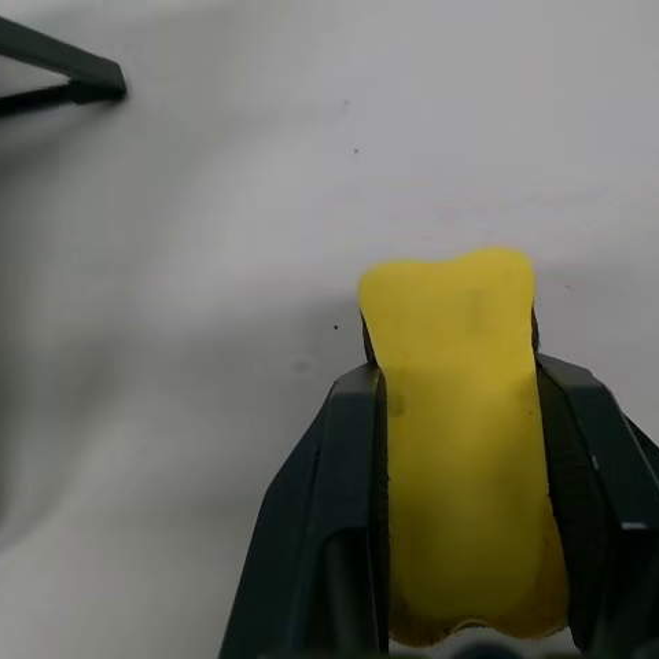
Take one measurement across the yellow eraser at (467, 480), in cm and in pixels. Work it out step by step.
Physical size ~ 6.4 cm
Edge pixels: (446, 261), (481, 623)
Size in the image = sqrt((481 - 446)**2 + (623 - 261)**2) = 364 px
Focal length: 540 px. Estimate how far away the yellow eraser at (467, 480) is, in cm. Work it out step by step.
Depth = focal length * physical size / size in the image = 540 * 6.4 / 364 = 9.5 cm
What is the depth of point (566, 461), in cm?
7.5
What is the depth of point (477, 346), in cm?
9.5
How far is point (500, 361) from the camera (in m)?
0.093
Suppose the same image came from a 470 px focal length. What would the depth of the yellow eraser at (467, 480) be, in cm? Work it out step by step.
Depth = focal length * physical size / size in the image = 470 * 6.4 / 364 = 8.3 cm
